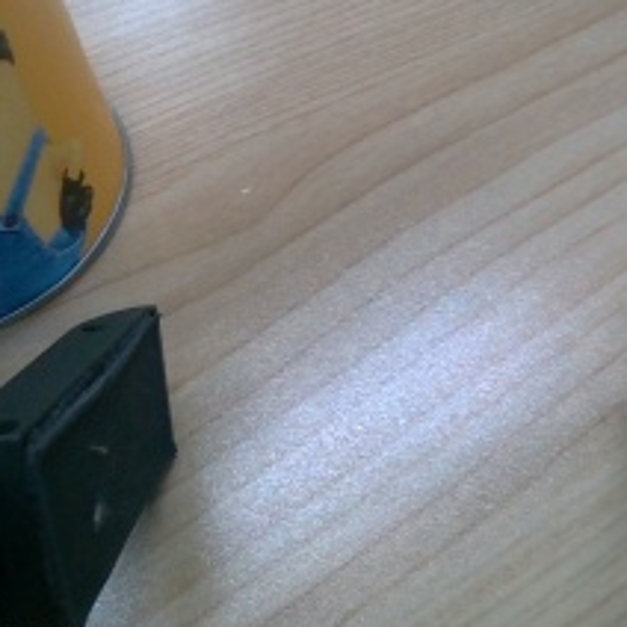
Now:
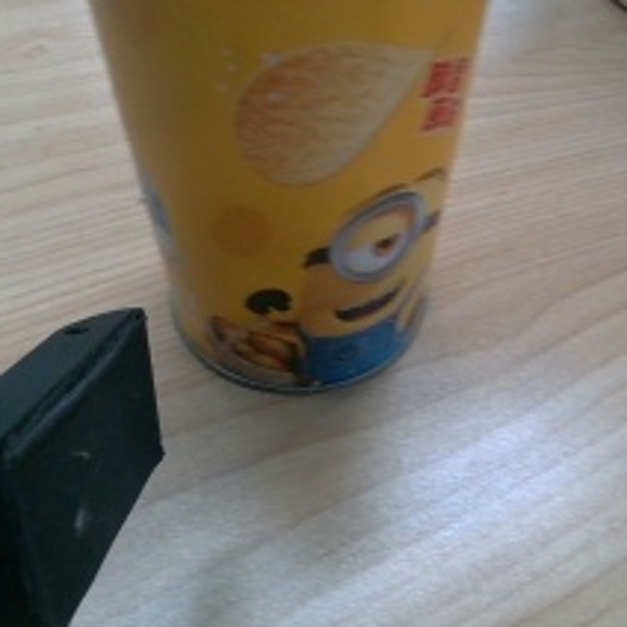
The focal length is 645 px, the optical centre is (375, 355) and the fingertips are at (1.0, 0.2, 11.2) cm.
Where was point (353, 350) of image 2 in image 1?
out of view
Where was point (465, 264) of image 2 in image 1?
[196, 128]
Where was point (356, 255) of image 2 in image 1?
out of view
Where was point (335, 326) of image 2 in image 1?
out of view
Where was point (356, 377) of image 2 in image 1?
[8, 315]
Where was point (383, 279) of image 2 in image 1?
out of view
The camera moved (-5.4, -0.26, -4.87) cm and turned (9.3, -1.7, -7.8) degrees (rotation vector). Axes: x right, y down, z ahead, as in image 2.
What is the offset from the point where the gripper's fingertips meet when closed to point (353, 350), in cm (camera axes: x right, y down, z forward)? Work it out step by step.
In image 1: out of view, so can't triangulate
Depth by eye: about 14.9 cm
Right of the camera = (x - centre x) * depth / focal length = (353 - 375) * 14.9 / 645 = -0.5 cm
Down from the camera = (y - centre y) * depth / focal length = (350 - 355) * 14.9 / 645 = -0.1 cm
From the fingertips = (right, down, depth) - fingertips = (-0.5, -0.1, 14.9) - (1.0, 0.2, 11.2) = (-1.5, -0.3, 3.7) cm
Between the fingers? no
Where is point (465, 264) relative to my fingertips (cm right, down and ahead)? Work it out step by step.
In image 1: (196, 128)
Lens distortion: small
Corrected for the turn = (196, 128) rotated by (-9.3, 1.7, 7.8) degrees = (248, 222)
Shift in x = 248 - 465 = -217 px
Pixels from centre = 248 - 375 = -127 px
Depth = (focal length * move right - pixels from centre * move ahead) / shift = (645 * (-5.4) - (-127) * (-4.87)) / (-217) = (-3483 - 618.49) / (-217) = -4101.49 / (-217) = 18.9 cm
Right of the camera = (x - centre x) * depth / focal length = (465 - 375) * 18.9 / 645 = 2.6 cm
Down from the camera = (y - centre y) * depth / focal length = (264 - 355) * 18.9 / 645 = -2.7 cm
From the fingertips = (right, down, depth) - fingertips = (2.6, -2.7, 18.9) - (1.0, 0.2, 11.2) = (1.6, -2.9, 7.7) cm
Between the fingers? no
